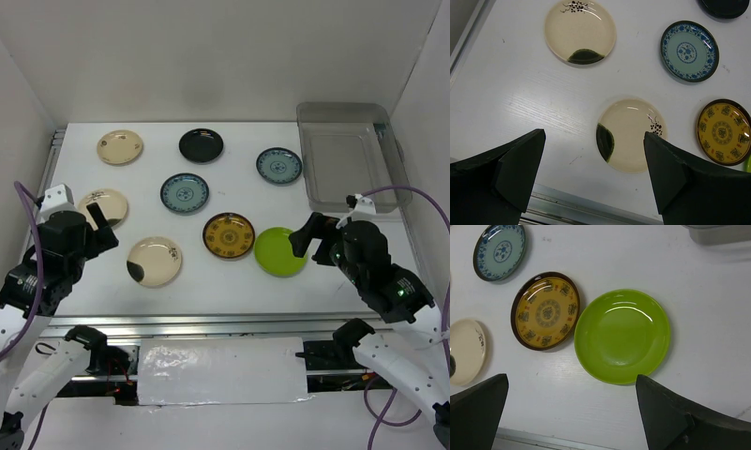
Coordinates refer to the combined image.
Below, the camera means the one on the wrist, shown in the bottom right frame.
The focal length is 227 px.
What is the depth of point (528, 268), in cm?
46.7
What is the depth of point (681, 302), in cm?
33.4
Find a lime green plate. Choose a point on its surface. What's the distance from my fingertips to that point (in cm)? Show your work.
Where the fingertips would meet: pixel (570, 380), depth ≈ 14.9 cm
Lime green plate: pixel (622, 335), depth ≈ 36.1 cm
Forward = object depth - fingertip depth = 36.1 - 14.9 = 21.2 cm
Right of the fingertips ≈ 7.4 cm
Down from the fingertips ≈ -4.5 cm
Distance = √(forward² + right² + down²) = √(21.2² + 7.4² + (-4.5)²) = 22.9 cm
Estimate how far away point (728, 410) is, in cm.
29.2
